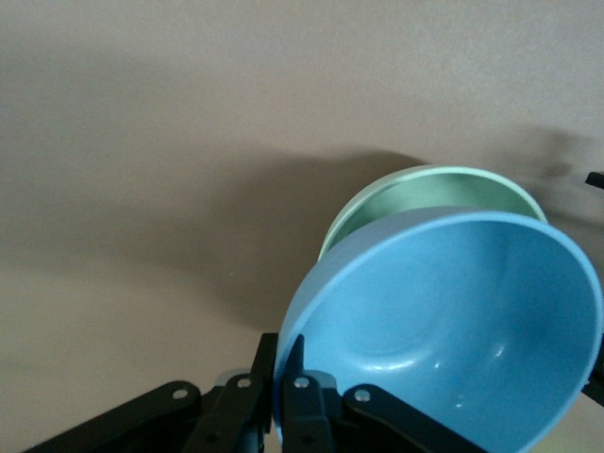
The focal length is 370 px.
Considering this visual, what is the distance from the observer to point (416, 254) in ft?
0.550

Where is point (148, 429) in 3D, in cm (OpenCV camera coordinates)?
(-4.2, 5.4, 9.7)

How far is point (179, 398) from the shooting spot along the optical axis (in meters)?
0.108

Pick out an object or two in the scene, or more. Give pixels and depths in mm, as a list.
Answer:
- green bowl [415,193]: 216 mm
- blue bowl [453,331]: 184 mm

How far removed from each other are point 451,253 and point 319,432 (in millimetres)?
109

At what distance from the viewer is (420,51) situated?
0.206 m

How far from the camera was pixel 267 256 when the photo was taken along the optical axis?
0.259 m

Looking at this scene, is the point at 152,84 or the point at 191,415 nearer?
the point at 191,415

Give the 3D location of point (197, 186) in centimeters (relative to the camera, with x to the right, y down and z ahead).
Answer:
(-6.9, -2.9, 23.6)

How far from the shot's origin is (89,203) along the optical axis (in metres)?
0.239

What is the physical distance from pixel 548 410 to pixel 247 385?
12.9 centimetres

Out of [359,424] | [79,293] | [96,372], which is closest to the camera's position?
[359,424]

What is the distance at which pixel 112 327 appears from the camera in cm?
28.2

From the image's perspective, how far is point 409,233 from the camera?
118 millimetres

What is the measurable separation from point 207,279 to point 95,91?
138 millimetres

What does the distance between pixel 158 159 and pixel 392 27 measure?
158 millimetres

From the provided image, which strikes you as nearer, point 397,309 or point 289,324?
point 289,324

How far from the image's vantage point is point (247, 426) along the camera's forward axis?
9.5 cm
